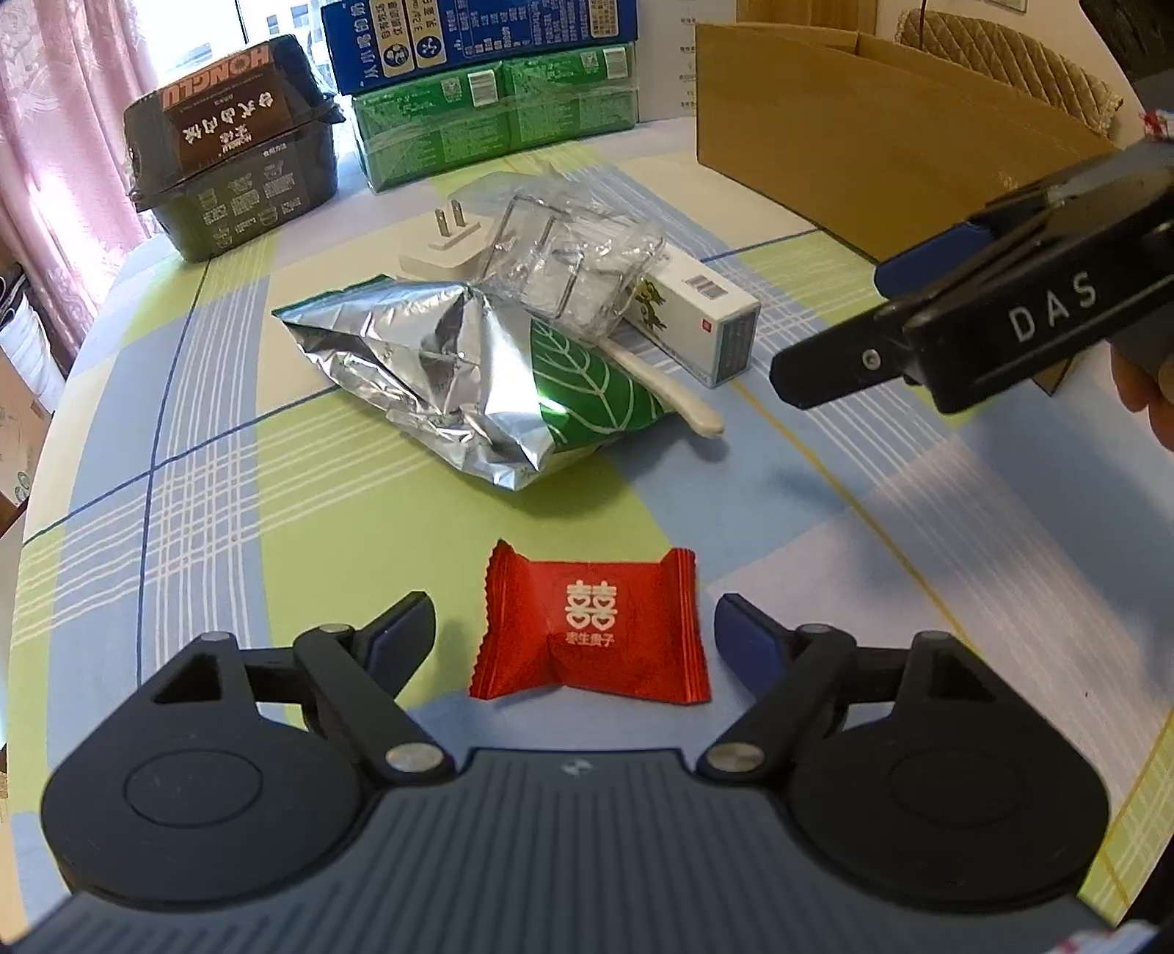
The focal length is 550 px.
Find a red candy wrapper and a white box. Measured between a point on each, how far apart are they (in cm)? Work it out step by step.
Red candy wrapper: at (591, 632), depth ≈ 13.9 cm
White box: at (698, 312), depth ≈ 20.7 cm
Offset in the image plane ≈ 11.3 cm
Depth offset = 20.7 − 13.9 = 6.8 cm
Distance = √(offset in the image plane² + depth offset²) = √(11.3² + 6.8²) = 13.2 cm
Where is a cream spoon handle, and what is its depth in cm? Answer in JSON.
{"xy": [672, 393], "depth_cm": 19.9}
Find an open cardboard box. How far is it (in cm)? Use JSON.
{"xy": [881, 162], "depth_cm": 24.0}
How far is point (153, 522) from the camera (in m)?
0.20
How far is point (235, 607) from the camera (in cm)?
17.4
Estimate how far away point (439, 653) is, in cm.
16.1
